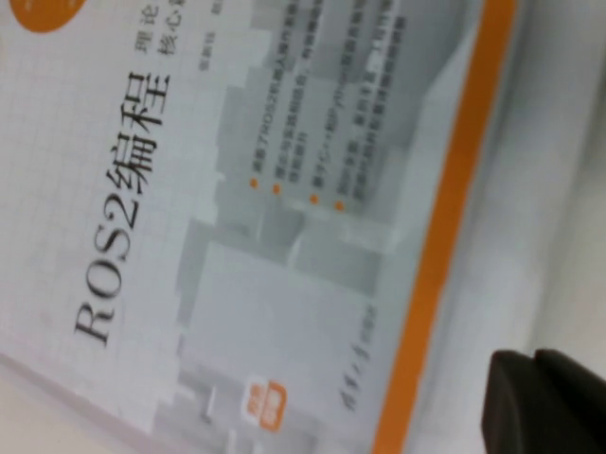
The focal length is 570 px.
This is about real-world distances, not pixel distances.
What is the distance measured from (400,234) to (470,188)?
1.06 inches

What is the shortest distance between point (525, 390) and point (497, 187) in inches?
3.71

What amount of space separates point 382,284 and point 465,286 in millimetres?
28

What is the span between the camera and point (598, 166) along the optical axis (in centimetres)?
19.9

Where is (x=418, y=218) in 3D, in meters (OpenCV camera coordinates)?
(0.041, -0.005, 0.191)

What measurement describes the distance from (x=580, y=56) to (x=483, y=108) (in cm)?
3.1

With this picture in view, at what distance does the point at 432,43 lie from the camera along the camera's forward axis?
19.1 cm

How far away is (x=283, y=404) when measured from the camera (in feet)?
0.68

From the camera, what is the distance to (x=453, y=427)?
0.18 m

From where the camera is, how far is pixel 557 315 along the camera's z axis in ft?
0.66

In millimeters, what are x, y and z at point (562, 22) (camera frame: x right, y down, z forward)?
(81, -64, 173)

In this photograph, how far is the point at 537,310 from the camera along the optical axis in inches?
8.00

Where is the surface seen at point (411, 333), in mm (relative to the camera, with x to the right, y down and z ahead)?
(39, 33, 190)

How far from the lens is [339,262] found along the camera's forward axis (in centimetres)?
20.1

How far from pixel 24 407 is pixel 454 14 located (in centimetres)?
25.9

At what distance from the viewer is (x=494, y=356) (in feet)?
0.38

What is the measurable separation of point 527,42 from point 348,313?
0.342ft

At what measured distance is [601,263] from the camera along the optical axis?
0.20 metres
